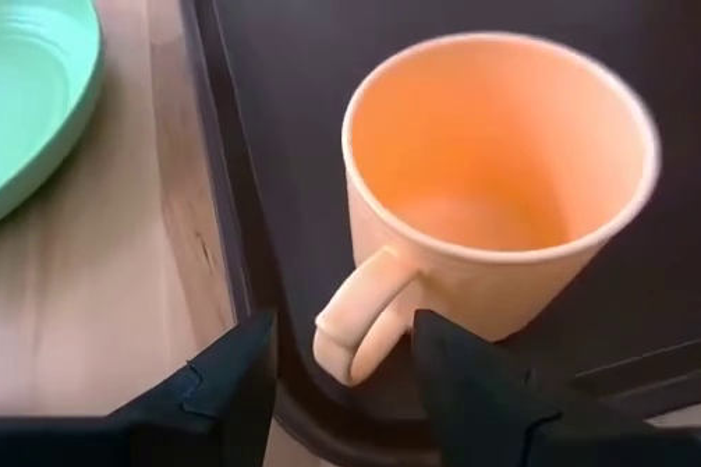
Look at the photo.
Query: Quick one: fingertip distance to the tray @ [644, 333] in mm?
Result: 152
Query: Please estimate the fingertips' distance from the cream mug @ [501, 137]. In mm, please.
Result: 110
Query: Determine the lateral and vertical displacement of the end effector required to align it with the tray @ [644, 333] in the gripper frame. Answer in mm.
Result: 130 right, then 40 down
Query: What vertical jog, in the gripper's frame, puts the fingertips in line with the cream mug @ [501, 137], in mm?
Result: 39 up
